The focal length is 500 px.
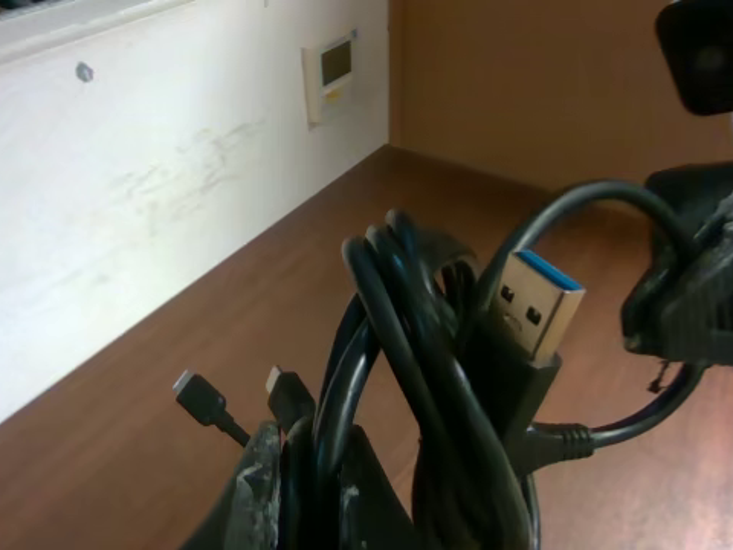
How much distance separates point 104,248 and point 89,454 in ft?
0.796

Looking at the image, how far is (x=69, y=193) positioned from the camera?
1.726ft

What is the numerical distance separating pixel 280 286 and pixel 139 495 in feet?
1.097

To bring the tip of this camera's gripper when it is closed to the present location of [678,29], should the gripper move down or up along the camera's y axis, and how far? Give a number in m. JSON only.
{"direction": "up", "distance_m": 0.117}

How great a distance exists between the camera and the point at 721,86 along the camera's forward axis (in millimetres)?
178

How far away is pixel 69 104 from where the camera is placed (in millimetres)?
493

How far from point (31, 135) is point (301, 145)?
429 mm

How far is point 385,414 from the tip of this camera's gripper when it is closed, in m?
0.488

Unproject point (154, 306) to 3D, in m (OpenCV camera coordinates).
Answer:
(-0.304, 0.045, 0.687)

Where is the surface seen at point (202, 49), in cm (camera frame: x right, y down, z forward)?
(-20.6, -28.3, 60.4)

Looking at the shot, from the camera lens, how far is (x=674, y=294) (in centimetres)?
14.0

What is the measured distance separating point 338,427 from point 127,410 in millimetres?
576

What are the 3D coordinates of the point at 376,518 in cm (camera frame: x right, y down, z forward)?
(0.1, 3.0, 6.1)

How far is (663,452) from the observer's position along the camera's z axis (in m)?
0.535

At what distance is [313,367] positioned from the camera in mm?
616

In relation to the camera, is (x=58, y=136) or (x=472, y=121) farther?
(x=472, y=121)

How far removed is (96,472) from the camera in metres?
0.507

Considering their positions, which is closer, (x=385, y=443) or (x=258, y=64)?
(x=385, y=443)

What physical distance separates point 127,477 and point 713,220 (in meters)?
0.550

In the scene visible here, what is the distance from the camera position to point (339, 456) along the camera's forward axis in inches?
3.15

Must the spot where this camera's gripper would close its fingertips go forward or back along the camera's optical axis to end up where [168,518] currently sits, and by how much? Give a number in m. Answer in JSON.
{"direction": "forward", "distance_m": 0.379}

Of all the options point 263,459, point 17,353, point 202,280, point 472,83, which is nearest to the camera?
point 263,459

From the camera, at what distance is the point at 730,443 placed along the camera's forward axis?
0.544m

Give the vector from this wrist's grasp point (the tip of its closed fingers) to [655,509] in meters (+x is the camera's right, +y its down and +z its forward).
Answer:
(0.282, 0.188, 0.397)

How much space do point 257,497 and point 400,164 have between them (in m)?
0.960

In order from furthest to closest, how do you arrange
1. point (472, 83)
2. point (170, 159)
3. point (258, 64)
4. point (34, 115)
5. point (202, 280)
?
point (472, 83) > point (202, 280) > point (258, 64) > point (170, 159) > point (34, 115)
